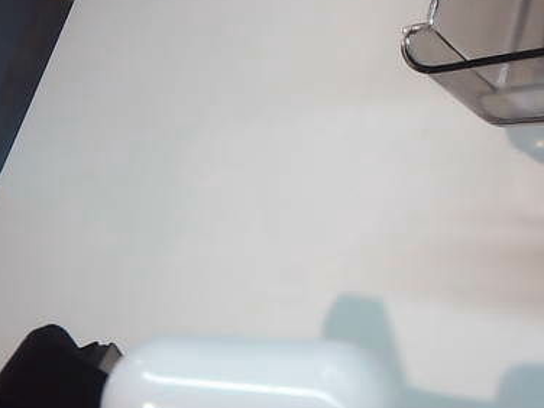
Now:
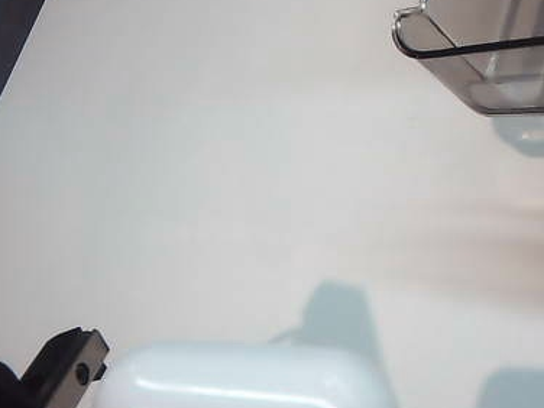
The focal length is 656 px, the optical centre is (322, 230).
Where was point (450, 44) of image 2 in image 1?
[460, 57]
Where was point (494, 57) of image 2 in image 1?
[504, 67]
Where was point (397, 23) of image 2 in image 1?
[406, 40]
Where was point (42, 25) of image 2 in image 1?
[60, 54]
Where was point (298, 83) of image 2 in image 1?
[311, 100]
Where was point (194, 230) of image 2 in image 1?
[214, 250]
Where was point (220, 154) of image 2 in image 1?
[237, 173]
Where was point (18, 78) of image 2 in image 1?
[37, 107]
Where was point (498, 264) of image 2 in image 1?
[518, 273]
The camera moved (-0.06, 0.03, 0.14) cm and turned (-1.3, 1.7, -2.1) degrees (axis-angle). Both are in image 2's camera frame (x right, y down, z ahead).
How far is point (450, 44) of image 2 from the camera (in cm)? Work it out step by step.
Same point in image 1: (460, 57)
Lens distortion: small
With the camera's turn undone = (460, 57) rotated by (1.3, -1.7, 2.1) degrees = (447, 47)
Shift in x = 447 - 450 = -3 px, too small to triangulate
Estimated depth ~ 20.1 cm
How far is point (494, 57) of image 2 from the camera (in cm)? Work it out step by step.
Same point in image 1: (504, 67)
Lens distortion: small
With the camera's turn undone = (504, 67) rotated by (1.3, -1.7, 2.1) degrees = (490, 59)
Shift in x = 490 - 494 = -4 px, too small to triangulate
Estimated depth ~ 17.4 cm
